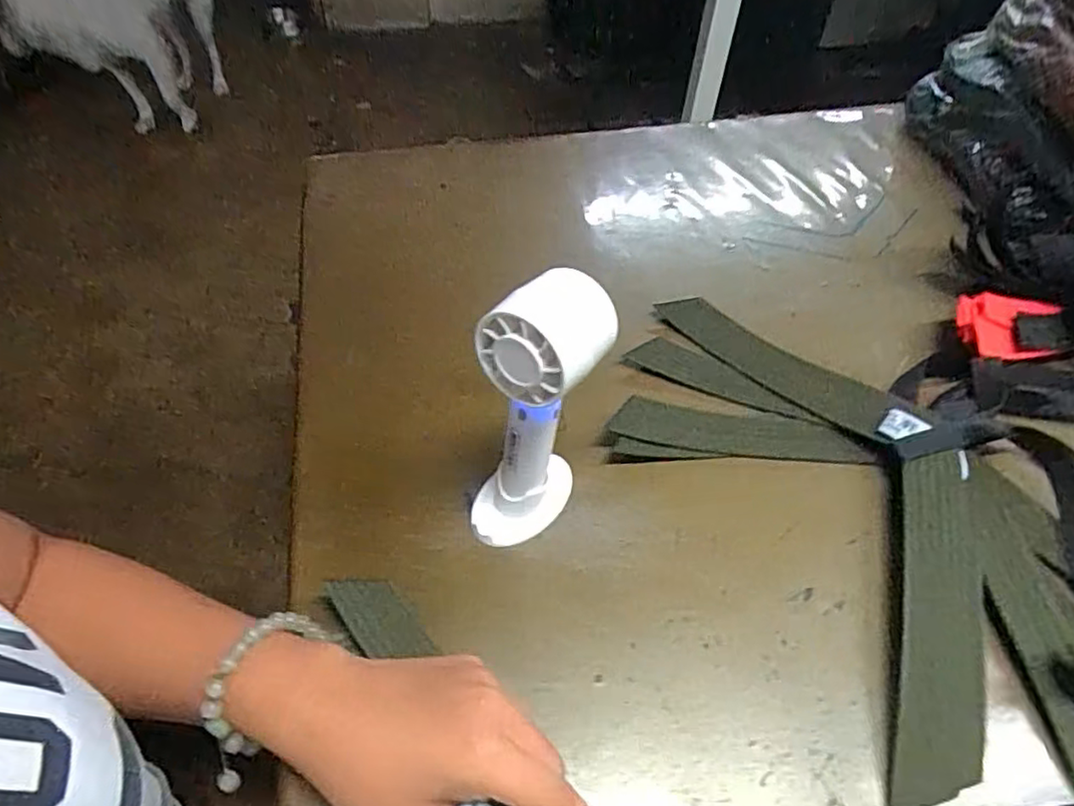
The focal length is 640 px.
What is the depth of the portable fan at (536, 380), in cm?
33.6
